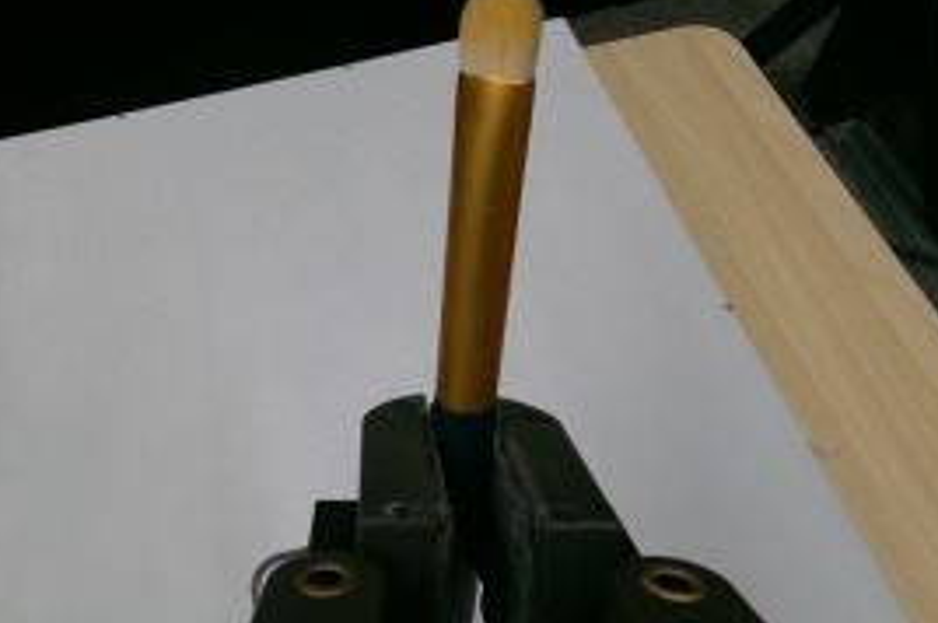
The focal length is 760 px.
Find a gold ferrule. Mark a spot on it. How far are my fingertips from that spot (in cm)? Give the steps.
Where the fingertips would meet: at (437, 447), depth ≈ 11.2 cm
Gold ferrule: at (495, 103), depth ≈ 7.1 cm
Forward = object depth − fingertip depth = 7.1 − 11.2 = -4.1 cm
Right of the fingertips ≈ 0.2 cm
Down from the fingertips ≈ -3.5 cm
Total distance = √(forward² + right² + down²) = √((-4.1)² + 0.2² + (-3.5)²) = 5.4 cm
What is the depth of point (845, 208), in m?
0.381
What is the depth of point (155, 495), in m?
0.302
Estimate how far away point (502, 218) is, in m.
0.077
